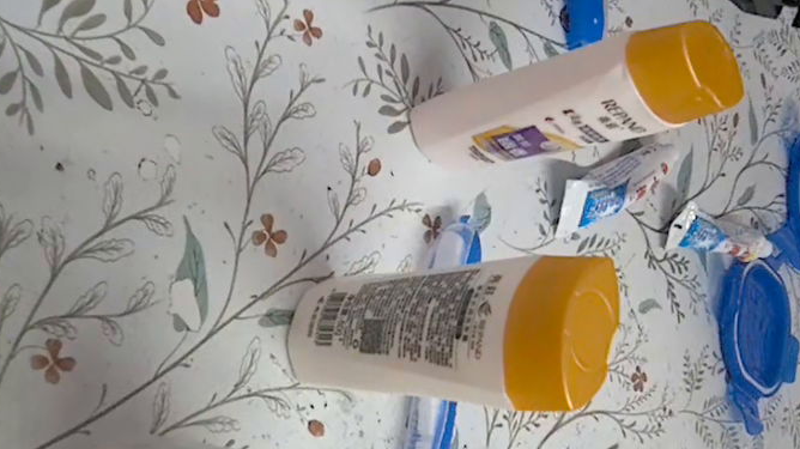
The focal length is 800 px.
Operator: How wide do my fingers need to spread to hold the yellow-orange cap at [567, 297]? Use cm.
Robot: 3.0 centimeters.
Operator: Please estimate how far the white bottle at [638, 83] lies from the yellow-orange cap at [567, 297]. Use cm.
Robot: 8.4 centimeters.
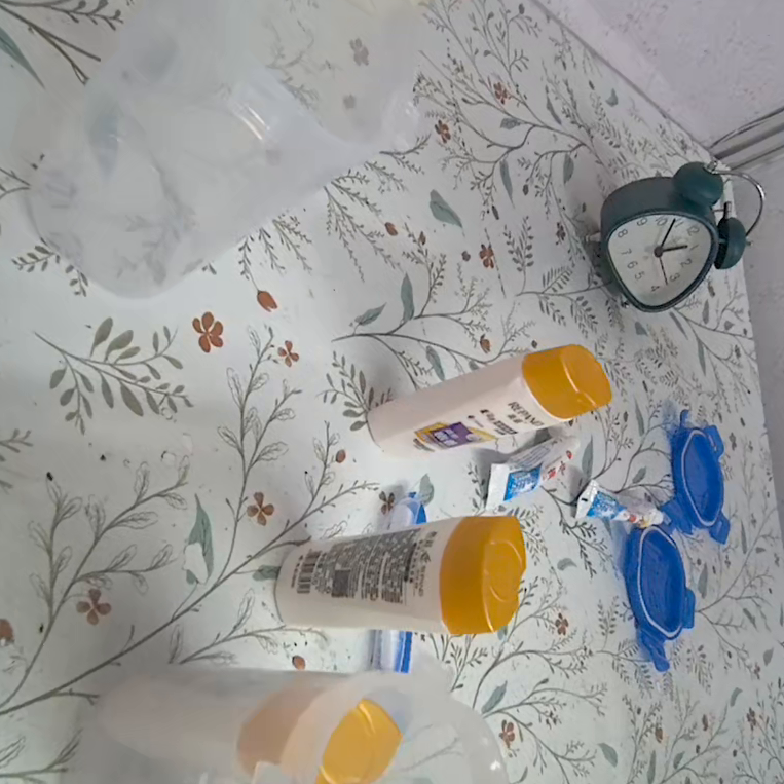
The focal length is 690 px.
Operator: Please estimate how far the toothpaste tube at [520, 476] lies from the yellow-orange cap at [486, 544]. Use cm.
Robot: 19.4 centimeters.
